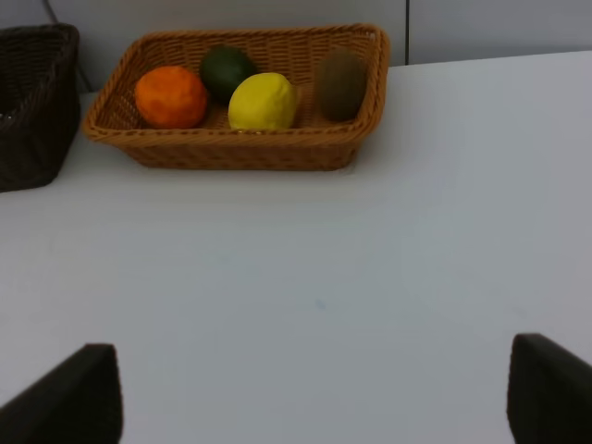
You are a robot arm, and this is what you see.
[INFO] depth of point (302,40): 0.62 m
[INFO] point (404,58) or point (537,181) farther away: point (404,58)
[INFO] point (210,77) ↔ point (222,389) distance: 0.35 m
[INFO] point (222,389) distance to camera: 0.41 m
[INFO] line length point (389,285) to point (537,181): 0.18 m
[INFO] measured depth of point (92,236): 0.54 m
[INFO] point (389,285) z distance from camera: 0.45 m
